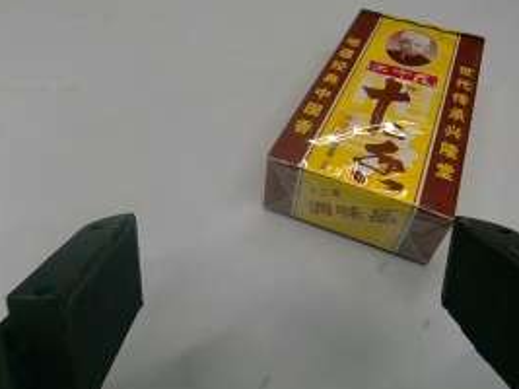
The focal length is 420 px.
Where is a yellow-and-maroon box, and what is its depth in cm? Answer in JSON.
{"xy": [366, 156], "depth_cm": 13.4}
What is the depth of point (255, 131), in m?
0.177
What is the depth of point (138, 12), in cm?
23.9
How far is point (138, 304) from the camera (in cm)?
10.2
